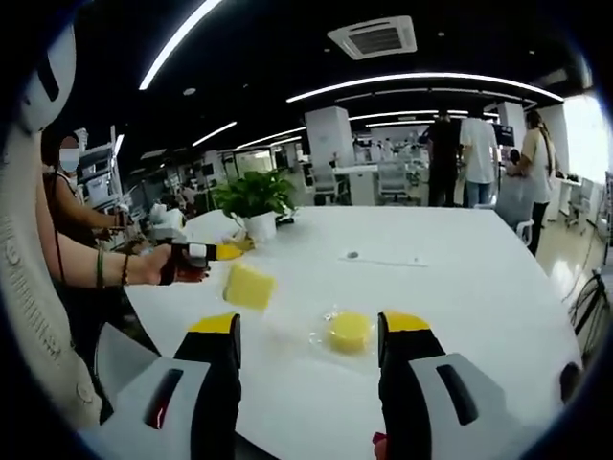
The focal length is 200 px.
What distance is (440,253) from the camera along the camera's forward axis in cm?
56.2

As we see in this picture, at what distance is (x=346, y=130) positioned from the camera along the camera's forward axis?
5.202 metres

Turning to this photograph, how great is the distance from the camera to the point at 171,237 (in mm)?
302

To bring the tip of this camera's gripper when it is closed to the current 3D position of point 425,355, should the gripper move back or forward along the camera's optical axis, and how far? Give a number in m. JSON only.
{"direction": "back", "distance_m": 0.068}

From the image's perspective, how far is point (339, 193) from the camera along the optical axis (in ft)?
11.903

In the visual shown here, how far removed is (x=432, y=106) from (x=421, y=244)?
20.537ft

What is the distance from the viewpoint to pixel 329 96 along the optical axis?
4586 millimetres

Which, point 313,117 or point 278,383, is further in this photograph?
point 313,117

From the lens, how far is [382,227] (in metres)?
0.848

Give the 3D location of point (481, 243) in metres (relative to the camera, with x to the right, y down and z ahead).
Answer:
(0.633, 0.063, 0.536)

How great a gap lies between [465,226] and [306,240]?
2.342 ft

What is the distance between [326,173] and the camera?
3.663m

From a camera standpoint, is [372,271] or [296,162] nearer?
[372,271]

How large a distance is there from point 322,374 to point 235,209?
75.5cm

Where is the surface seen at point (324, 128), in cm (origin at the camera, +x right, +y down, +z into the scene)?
(45.1, -269.0, 510.6)

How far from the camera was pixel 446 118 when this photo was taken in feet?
6.716

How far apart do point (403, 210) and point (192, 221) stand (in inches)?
67.86

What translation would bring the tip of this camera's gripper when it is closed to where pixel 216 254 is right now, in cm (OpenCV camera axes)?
(-17.2, -0.6, 20.4)

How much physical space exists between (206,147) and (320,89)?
3611 millimetres

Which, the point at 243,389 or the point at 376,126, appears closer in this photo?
the point at 243,389

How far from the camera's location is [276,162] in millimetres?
5370

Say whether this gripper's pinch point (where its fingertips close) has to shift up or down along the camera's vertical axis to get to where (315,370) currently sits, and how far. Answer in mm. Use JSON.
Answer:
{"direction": "down", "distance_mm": 201}

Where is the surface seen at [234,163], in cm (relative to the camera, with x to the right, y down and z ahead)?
(-208.6, -179.5, 528.5)

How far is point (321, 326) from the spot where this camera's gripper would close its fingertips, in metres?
0.317

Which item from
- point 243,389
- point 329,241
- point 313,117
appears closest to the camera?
point 243,389

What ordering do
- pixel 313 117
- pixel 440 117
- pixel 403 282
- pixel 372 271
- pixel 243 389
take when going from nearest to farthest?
pixel 243 389 → pixel 403 282 → pixel 372 271 → pixel 440 117 → pixel 313 117

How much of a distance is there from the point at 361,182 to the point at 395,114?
11.941ft
